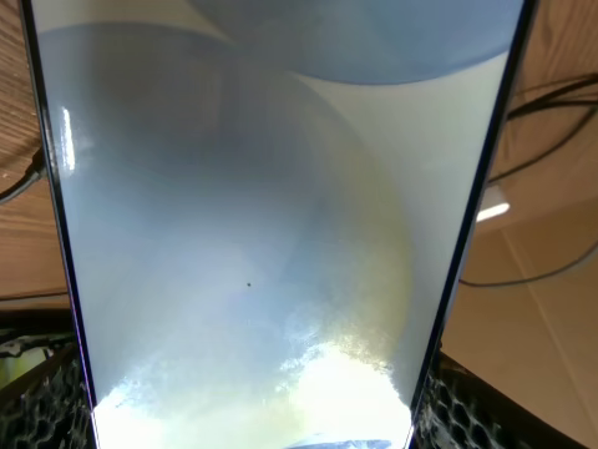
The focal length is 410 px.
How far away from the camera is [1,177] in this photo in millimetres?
176

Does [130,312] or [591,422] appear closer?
[130,312]

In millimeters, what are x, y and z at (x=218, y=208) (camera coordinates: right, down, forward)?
(-14, -3, 72)

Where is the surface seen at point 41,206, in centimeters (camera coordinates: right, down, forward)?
(-14.3, -1.0, 21.2)

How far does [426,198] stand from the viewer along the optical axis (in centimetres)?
7.4

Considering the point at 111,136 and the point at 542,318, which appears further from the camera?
the point at 542,318

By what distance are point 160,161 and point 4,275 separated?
0.30 meters

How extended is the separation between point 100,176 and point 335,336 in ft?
0.18

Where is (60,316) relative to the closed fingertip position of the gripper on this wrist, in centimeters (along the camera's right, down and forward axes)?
(-25.9, 7.0, 33.7)

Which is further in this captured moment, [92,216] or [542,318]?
[542,318]

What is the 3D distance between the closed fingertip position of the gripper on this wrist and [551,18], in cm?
20.9

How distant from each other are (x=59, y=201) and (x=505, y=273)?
874 millimetres

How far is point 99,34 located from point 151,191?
0.03 metres

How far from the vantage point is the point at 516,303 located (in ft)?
2.63

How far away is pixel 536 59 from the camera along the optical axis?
23.0cm

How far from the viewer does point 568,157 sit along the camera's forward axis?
17.91 inches

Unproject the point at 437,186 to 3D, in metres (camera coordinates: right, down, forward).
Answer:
(0.024, -0.007, 0.074)

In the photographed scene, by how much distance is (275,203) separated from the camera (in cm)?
7.2

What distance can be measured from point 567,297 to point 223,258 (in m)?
0.87

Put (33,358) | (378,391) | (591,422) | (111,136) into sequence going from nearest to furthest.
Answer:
(111,136) < (378,391) < (33,358) < (591,422)

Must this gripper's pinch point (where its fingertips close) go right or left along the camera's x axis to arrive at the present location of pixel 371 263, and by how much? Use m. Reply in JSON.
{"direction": "right", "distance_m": 0.024}

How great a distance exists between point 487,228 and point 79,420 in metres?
0.82

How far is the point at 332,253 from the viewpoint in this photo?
0.08 meters

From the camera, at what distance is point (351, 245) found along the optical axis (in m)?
0.08

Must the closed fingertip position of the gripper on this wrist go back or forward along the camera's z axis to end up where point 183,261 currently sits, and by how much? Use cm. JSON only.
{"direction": "back", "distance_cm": 2.0}

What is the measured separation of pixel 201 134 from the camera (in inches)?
2.63

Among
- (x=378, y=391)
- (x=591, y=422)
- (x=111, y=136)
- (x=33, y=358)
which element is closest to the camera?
(x=111, y=136)
